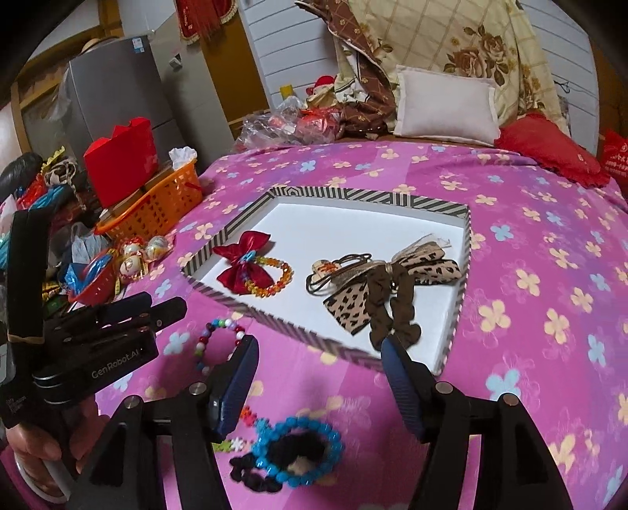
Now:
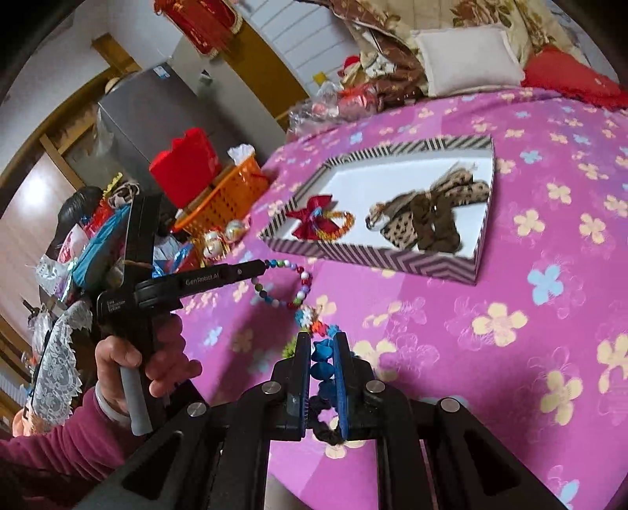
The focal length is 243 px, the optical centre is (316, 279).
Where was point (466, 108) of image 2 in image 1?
[437, 160]
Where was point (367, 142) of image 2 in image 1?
[319, 174]
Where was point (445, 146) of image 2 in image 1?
[412, 204]
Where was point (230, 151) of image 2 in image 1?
[172, 152]
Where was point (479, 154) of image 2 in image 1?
[447, 221]
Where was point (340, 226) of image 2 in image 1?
[275, 281]
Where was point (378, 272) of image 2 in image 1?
[316, 354]
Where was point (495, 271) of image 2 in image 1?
[453, 373]
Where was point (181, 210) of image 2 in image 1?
[106, 210]
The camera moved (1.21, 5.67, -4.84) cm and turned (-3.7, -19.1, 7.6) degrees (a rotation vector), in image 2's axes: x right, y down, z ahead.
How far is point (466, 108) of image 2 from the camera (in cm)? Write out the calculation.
In image 1: (437, 160)
Lens distortion: too large to triangulate
Estimated depth ≈ 36.4 cm
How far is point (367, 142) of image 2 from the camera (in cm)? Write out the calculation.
In image 1: (319, 174)
Lens distortion: too large to triangulate
Estimated depth ≈ 51.4 cm
